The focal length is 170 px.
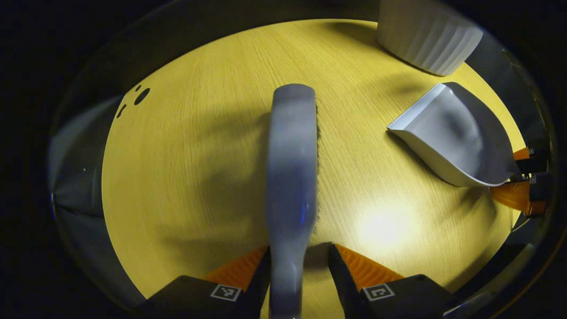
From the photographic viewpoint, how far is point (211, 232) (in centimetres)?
12.9

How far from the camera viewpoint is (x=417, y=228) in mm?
109

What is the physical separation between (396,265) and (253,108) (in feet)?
0.748

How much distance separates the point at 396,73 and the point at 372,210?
231 millimetres

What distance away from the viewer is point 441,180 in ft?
0.397

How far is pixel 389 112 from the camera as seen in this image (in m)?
0.157

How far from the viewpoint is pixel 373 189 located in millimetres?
129

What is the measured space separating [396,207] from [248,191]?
0.435 feet

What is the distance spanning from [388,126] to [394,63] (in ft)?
0.553

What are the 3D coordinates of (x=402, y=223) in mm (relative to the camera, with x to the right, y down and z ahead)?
(106, 64, 114)

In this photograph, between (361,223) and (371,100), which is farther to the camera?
(371,100)

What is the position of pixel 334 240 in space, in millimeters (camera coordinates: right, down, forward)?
(40, 74, 118)

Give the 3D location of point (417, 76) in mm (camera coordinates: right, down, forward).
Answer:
(215, -166, 181)

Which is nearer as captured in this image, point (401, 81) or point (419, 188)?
point (419, 188)

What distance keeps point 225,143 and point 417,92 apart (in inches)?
10.27

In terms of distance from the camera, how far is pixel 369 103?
0.164 metres

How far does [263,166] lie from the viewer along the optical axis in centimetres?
14.4

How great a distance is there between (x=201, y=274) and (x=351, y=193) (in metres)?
0.170

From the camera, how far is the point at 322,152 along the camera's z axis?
14.6 centimetres

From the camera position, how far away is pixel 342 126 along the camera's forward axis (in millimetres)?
154

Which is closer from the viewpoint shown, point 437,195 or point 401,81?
point 437,195
